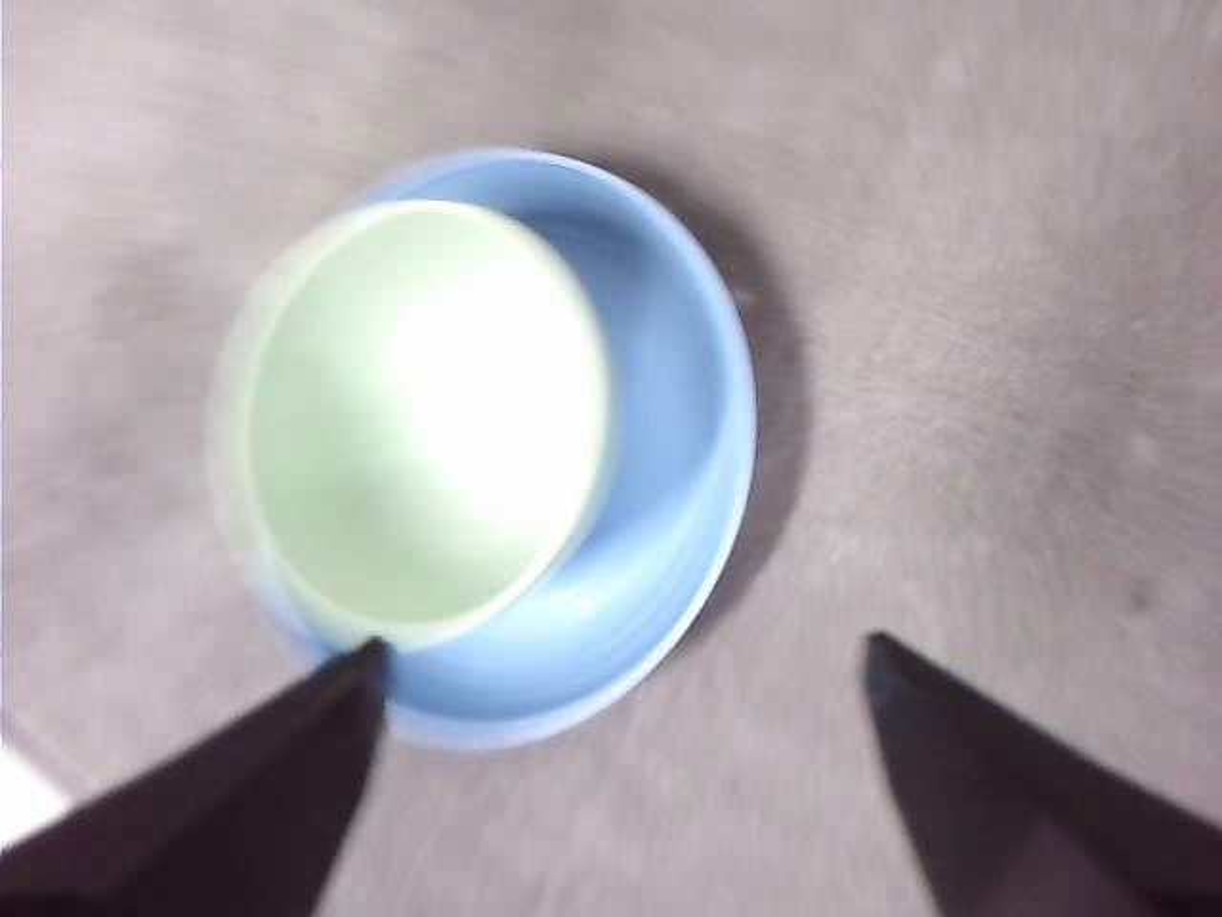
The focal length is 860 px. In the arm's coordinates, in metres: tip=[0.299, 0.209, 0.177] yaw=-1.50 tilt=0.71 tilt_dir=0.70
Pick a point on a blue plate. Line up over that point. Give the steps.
Blue plate: pixel (562, 654)
Where the gripper would land: (850, 642)
Offset right in the picture ~ -0.091 m
Offset up in the picture ~ -0.006 m
Picture right, in the arm's axes = (cos(yaw), sin(yaw)) = (cos(-1.50), sin(-1.50)) = (0.071, -0.997)
Picture up, in the arm's axes = (-sin(yaw), cos(yaw)) = (0.997, 0.071)
Move = offset right * picture right + offset up * picture up = -0.091 * (0.071, -0.997) + (-0.006) * (0.997, 0.071) = (-0.012, 0.090) m
New position = tip + move = (0.299, 0.209) + (-0.012, 0.090) = (0.287, 0.299) m
Distance to move = sqrt((-0.012)**2 + 0.090**2) = 0.091 m
Lined up to begin with (within 0.02 m)? 0.091 >= 0.02, so no
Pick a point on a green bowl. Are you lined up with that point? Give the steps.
Green bowl: pixel (413, 440)
Where the gripper would land: (850, 642)
Offset right in the picture ~ -0.148 m
Offset up in the picture ~ 0.068 m
Picture right, in the arm's axes = (cos(yaw), sin(yaw)) = (cos(-1.50), sin(-1.50)) = (0.071, -0.997)
Picture up, in the arm's axes = (-sin(yaw), cos(yaw)) = (0.997, 0.071)
Move = offset right * picture right + offset up * picture up = -0.148 * (0.071, -0.997) + 0.068 * (0.997, 0.071) = (0.057, 0.152) m
New position = tip + move = (0.299, 0.209) + (0.057, 0.152) = (0.356, 0.361) m
Distance to move = sqrt(0.057**2 + 0.152**2) = 0.162 m
Lined up (within 0.02 m)? 0.162 >= 0.02, so no
